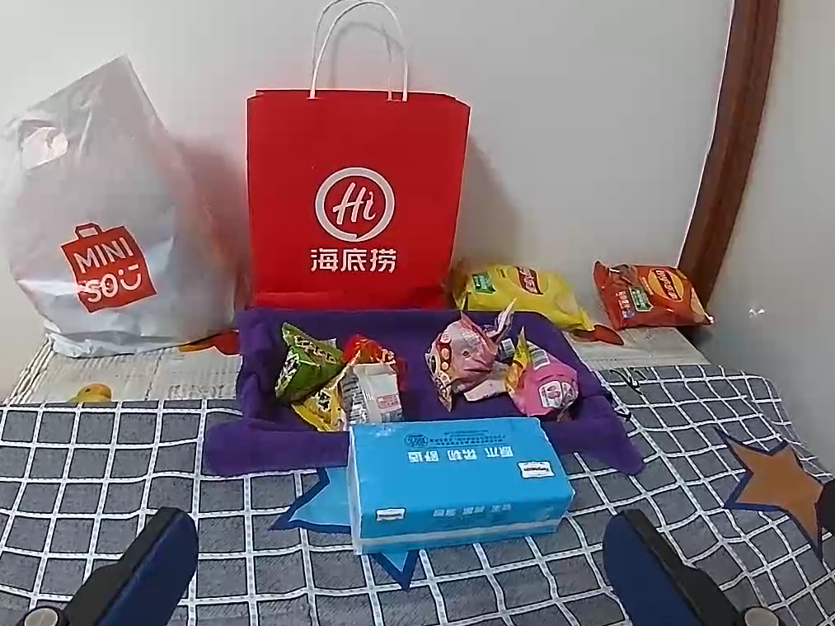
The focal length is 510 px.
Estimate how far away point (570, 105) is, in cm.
59.7
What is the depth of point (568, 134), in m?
0.623
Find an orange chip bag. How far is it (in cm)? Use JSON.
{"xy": [653, 295], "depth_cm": 69.3}
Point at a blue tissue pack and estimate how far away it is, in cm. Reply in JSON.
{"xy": [459, 487], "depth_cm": 34.1}
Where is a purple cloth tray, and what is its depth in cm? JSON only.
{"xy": [261, 442], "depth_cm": 39.0}
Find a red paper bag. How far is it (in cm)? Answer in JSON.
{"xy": [358, 203], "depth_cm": 52.3}
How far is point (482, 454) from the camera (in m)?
0.366
